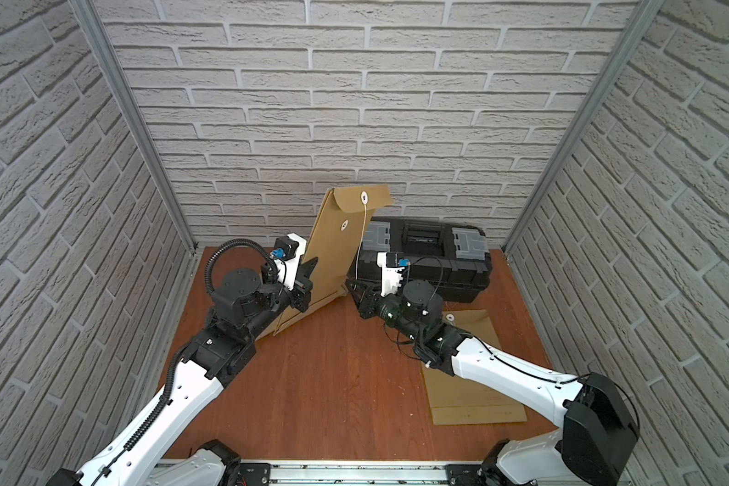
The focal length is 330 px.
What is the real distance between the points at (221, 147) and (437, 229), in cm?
68.0
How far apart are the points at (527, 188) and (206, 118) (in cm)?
101.0
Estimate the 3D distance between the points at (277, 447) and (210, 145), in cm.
85.0
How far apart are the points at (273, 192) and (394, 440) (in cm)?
82.2
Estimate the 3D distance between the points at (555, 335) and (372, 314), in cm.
67.2
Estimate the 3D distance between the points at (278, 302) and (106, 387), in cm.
57.3
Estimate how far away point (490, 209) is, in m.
1.152
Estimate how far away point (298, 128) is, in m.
0.932
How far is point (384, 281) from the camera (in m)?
0.679
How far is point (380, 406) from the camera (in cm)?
86.8
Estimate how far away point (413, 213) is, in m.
1.168
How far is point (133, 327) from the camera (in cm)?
92.1
